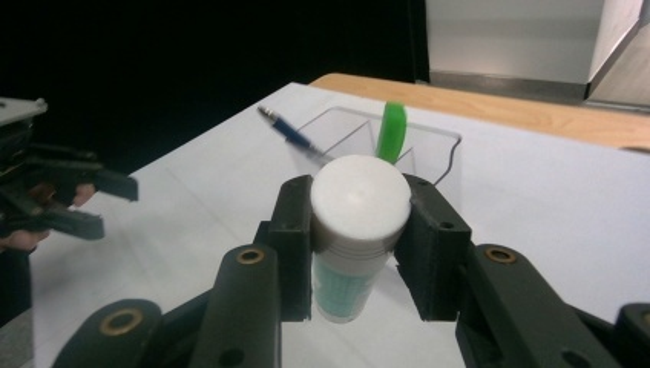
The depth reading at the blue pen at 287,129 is 26.6 cm.
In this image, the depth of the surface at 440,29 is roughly 173.0 cm.
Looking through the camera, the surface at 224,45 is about 114.1 cm away.
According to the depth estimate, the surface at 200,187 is 45.2 cm from the camera.
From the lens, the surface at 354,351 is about 22.6 cm away.
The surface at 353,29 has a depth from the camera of 146.4 cm.
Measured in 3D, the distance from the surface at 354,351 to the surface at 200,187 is 31.4 cm.
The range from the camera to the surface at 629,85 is 144.3 cm.
